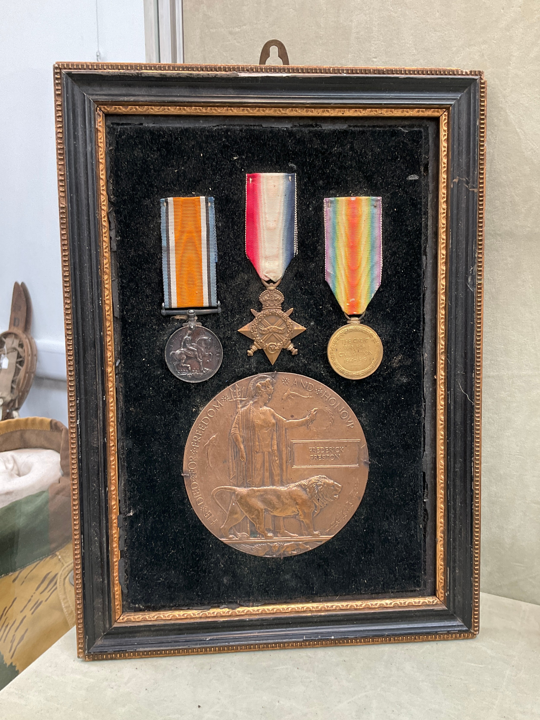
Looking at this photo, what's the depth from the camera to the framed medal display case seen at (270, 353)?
46.6 centimetres
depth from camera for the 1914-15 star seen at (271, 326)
46.3 centimetres
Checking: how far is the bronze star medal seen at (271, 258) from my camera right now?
45.8 centimetres
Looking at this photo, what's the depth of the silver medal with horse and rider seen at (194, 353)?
46.3 centimetres
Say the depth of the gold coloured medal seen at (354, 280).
46.3 centimetres
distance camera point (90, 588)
46.6 centimetres
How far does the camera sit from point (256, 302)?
46.5 centimetres
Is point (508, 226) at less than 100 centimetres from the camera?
yes
